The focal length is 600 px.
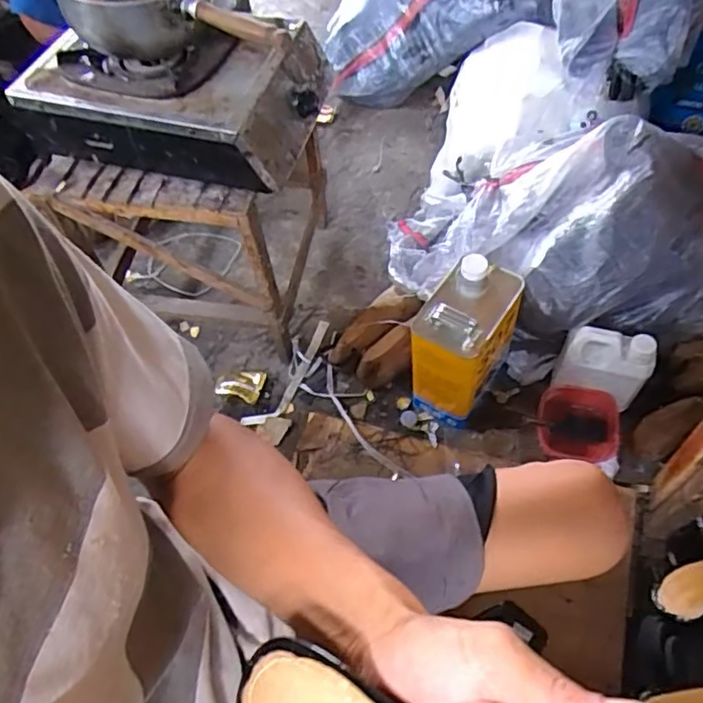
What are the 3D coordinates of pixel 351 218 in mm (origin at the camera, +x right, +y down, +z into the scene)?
(-1, -296, 1341)

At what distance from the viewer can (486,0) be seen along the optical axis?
1367mm

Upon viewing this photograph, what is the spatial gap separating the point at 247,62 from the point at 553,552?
754mm

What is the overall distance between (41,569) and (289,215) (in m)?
1.21

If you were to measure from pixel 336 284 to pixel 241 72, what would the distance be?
1.543ft

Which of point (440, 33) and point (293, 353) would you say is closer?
point (293, 353)

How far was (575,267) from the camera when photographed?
0.87 metres

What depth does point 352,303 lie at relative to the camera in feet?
3.93

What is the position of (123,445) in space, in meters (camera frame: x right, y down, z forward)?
(-0.126, 0.052, 0.334)

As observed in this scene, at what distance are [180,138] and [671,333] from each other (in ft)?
2.83

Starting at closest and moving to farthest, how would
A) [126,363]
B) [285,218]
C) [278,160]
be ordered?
[126,363] → [278,160] → [285,218]

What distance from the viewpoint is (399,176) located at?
55.92 inches

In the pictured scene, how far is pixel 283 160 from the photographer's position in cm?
85.2

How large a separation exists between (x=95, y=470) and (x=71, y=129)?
730 millimetres

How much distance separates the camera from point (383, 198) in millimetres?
1375

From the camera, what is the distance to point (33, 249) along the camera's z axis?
0.25 meters

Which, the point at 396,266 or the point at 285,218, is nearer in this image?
the point at 396,266

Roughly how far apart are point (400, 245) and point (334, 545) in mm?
942

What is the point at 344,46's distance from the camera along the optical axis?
1543mm

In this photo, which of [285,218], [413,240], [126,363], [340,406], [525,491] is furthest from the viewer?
[285,218]

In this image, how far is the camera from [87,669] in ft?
0.89

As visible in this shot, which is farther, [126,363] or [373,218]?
[373,218]

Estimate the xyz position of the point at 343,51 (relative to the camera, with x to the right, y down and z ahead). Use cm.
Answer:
(-2.1, -76.9, 154.3)
